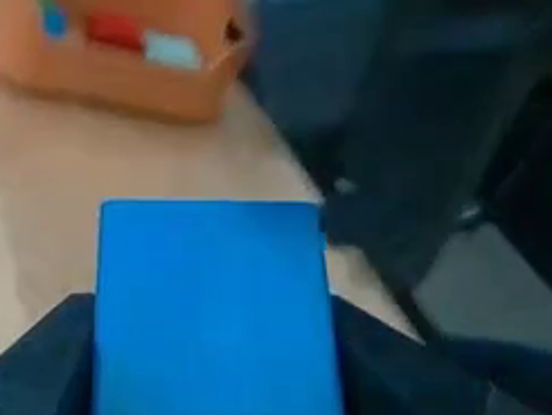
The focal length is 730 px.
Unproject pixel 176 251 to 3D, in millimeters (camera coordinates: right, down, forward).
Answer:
(-13, 6, 95)

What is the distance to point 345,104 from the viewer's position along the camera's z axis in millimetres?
96

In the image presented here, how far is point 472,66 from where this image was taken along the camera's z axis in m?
0.149

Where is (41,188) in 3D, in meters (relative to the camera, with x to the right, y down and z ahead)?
(-0.110, -0.009, 0.330)

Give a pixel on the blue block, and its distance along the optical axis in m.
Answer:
[221,352], 0.088 m

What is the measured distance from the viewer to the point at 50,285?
11.16 inches

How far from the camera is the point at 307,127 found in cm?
9.6

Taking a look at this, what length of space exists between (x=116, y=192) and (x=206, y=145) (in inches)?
3.44

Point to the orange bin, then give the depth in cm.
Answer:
(111, 25), 44.9 cm

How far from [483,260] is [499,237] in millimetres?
200

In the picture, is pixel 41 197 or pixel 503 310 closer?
pixel 41 197

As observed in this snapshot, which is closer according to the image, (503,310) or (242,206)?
(242,206)

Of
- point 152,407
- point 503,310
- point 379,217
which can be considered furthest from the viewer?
point 503,310

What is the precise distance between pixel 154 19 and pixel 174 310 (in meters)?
0.416

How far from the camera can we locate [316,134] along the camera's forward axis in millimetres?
97

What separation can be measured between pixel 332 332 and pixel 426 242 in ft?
0.153

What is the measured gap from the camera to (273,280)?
95mm

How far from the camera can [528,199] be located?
248.1 cm

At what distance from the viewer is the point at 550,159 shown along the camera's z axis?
7.999 ft
